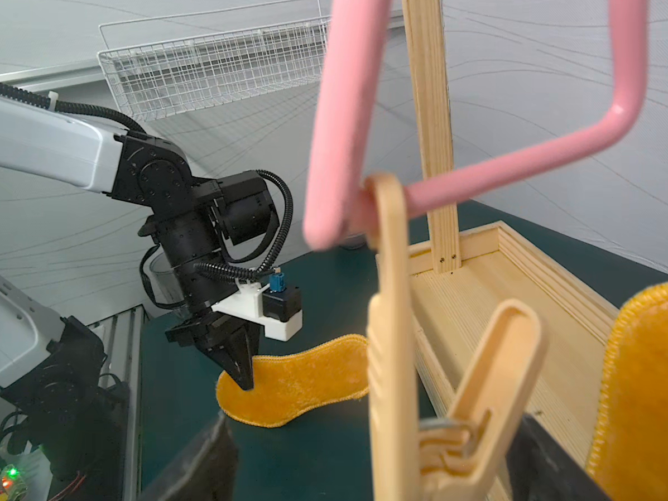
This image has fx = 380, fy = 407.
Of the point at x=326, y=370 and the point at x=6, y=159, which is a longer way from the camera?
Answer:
the point at x=326, y=370
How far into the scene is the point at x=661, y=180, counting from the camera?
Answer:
around 19.5 inches
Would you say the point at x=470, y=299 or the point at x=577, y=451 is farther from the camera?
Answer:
the point at x=470, y=299
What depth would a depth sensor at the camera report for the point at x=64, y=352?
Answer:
around 15.9 inches
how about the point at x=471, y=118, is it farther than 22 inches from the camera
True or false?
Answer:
true
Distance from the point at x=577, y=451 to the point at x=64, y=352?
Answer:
around 20.2 inches
